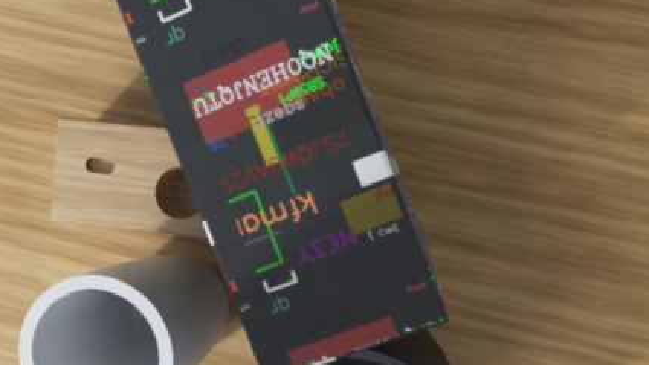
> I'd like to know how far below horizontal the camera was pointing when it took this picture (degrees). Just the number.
84
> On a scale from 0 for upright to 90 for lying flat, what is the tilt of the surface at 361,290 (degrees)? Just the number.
90
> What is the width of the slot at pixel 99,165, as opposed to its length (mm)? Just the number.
5
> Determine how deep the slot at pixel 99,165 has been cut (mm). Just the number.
4
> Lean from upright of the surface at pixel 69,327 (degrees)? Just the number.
1
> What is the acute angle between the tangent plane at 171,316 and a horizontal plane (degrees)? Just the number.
90
